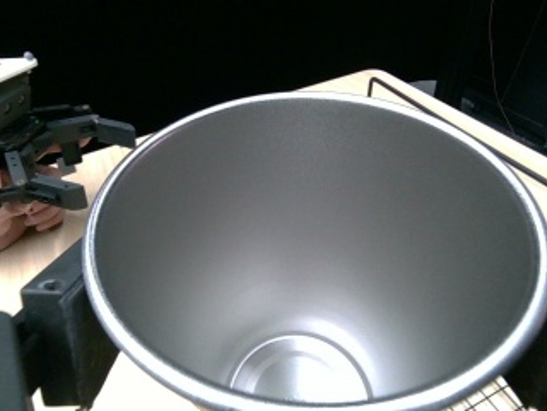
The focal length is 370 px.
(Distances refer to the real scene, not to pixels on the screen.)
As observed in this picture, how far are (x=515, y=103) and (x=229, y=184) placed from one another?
168.5 centimetres

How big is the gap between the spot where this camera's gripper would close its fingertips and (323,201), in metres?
0.014

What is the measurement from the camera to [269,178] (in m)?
0.110

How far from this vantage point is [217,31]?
100.3 cm

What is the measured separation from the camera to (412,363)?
0.094 metres

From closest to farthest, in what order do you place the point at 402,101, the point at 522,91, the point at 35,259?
the point at 35,259 → the point at 402,101 → the point at 522,91

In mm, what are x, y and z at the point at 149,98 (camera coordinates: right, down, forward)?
(-341, -294, 1005)

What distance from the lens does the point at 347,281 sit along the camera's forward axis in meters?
0.118

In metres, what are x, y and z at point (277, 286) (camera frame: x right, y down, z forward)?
(0.001, 0.027, 0.126)

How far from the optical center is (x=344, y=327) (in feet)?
0.402

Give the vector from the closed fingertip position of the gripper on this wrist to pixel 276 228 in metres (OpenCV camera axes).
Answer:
(-0.003, 0.001, 0.005)

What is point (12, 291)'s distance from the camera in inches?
13.29

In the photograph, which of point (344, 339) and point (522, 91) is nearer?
point (344, 339)

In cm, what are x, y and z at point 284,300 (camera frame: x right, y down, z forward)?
(0.4, 3.3, 12.8)

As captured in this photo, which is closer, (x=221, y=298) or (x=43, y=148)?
(x=221, y=298)

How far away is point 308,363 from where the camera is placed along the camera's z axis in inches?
4.73

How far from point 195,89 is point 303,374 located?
104.3 cm

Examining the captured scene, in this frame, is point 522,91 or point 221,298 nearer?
point 221,298

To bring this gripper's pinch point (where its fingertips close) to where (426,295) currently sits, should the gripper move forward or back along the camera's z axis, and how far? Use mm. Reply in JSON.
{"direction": "back", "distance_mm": 18}

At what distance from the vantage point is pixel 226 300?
115mm

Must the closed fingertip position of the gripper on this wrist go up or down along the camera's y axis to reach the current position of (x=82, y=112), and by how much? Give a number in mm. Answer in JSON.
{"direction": "up", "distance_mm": 100}

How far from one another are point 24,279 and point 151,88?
2.487 ft

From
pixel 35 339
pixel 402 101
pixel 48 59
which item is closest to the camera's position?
pixel 35 339

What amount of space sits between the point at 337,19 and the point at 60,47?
0.798m

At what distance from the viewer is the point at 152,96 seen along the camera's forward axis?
1006 mm

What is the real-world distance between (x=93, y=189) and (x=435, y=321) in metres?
0.444

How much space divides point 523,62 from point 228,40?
1.087 metres
